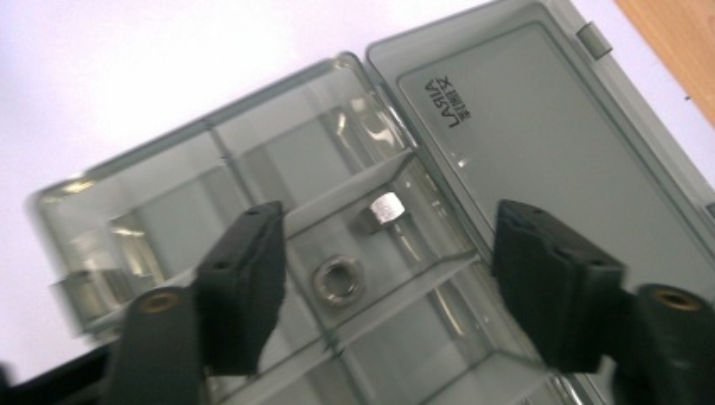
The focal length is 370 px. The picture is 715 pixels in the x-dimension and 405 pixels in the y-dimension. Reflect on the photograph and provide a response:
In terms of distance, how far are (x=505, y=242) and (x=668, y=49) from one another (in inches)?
9.40

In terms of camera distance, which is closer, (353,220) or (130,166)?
(130,166)

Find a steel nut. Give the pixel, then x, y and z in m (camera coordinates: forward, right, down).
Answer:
[338,280], at (0.162, -0.008, 0.035)

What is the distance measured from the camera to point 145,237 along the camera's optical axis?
0.164 metres

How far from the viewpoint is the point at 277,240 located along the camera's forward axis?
0.089 m

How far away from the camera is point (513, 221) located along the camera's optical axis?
8.9 centimetres

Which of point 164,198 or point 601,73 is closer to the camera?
point 164,198

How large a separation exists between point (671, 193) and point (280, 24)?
0.227m

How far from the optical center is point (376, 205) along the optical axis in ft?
0.527

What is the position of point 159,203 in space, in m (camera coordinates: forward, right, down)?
(0.168, -0.091, 0.001)

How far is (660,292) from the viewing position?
0.064 metres

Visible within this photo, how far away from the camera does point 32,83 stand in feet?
0.568

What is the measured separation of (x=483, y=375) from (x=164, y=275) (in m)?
0.147

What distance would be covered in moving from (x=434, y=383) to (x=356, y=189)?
0.095 meters

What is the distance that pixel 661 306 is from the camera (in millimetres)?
60

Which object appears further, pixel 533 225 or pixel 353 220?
pixel 353 220

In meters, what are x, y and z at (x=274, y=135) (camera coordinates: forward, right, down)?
(0.182, -0.041, -0.033)

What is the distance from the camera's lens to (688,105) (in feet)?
0.696
